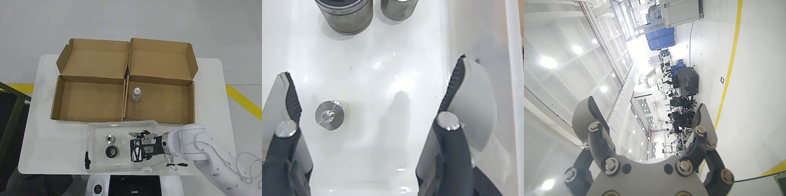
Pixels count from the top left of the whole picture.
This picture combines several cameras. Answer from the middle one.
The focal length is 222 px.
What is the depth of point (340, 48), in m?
0.24
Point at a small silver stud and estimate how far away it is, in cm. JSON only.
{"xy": [330, 114], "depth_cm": 19.1}
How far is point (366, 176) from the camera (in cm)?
22.3
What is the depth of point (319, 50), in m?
0.24
